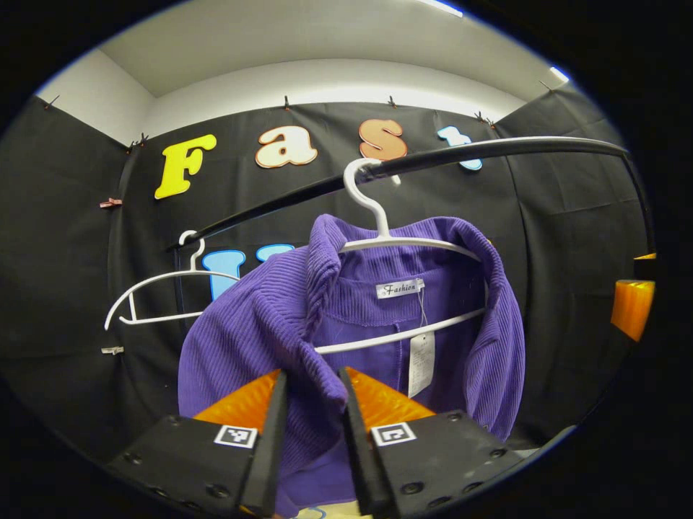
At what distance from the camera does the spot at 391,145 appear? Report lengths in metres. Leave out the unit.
0.924
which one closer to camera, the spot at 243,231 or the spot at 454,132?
spot at 243,231
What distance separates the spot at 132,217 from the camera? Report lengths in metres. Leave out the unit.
0.677
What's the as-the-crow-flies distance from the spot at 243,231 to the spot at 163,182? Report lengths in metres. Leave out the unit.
0.520
